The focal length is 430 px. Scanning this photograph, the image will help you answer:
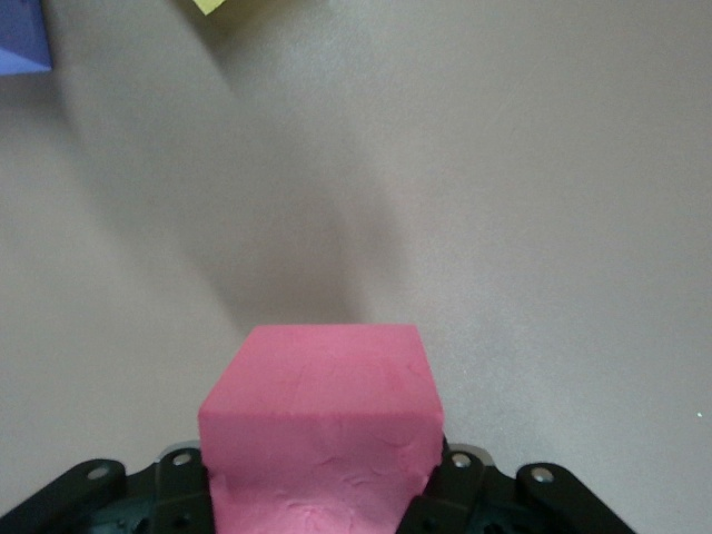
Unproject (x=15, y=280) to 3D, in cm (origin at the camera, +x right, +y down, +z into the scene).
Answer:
(-18.4, 0.5, 22.9)

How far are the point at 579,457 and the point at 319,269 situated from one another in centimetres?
18.0

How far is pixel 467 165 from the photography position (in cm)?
21.5

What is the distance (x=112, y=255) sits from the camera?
225mm

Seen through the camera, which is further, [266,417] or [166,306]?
[166,306]

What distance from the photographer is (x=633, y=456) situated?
9.46 inches

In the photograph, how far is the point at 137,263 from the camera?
226 mm

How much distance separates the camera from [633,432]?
23.8 centimetres

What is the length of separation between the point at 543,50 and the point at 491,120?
0.132 ft

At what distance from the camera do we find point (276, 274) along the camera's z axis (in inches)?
8.88

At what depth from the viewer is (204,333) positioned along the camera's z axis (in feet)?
0.76

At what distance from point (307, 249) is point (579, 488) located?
158 mm

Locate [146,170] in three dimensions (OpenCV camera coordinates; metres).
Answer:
(-0.108, -0.051, 0.218)

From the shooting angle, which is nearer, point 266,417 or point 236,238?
point 266,417

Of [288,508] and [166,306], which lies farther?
[166,306]

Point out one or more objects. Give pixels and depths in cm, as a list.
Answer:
- red cube (324,427): 10.6 cm

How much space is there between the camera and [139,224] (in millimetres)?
222

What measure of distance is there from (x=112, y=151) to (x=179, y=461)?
0.558 ft
